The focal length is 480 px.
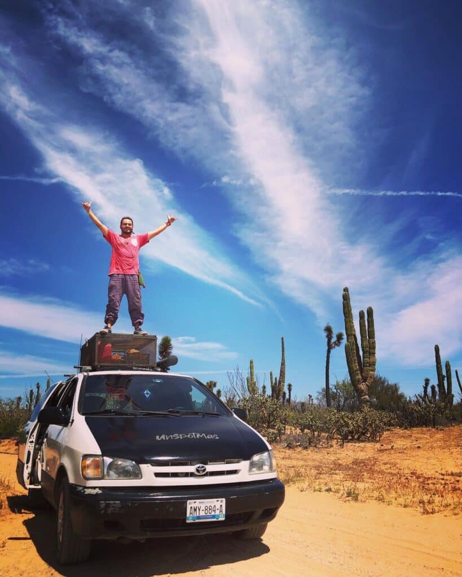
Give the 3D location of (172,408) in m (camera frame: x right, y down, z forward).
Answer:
(-0.64, 1.32, 5.32)

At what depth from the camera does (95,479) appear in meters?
3.87

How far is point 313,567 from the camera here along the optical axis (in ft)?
14.3

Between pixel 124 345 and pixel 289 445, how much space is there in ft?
28.1

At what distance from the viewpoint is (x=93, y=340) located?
7707 mm

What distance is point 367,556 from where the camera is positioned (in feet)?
15.5

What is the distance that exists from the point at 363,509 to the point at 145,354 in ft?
13.1

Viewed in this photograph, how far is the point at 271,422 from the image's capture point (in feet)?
56.2

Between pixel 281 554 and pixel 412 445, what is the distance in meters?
11.2

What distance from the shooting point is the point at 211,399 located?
5625mm

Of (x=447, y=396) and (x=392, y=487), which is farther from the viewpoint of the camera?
(x=447, y=396)

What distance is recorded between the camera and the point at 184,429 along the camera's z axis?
4.45m

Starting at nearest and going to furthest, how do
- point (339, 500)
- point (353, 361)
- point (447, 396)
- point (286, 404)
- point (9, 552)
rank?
1. point (9, 552)
2. point (339, 500)
3. point (353, 361)
4. point (447, 396)
5. point (286, 404)

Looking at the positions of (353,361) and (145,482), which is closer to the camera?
(145,482)

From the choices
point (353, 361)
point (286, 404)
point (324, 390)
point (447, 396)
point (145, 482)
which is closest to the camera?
point (145, 482)

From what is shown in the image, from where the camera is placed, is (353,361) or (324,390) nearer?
(353,361)

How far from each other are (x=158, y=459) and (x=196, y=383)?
1.93 m

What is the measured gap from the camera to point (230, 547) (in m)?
4.66

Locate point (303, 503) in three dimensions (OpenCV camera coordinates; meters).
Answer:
(1.08, 3.21, 7.21)

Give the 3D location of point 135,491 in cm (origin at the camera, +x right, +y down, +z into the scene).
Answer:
(-76, 161, 385)

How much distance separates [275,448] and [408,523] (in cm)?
870

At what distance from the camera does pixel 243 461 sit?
430 centimetres

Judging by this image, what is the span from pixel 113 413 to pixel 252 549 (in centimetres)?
188
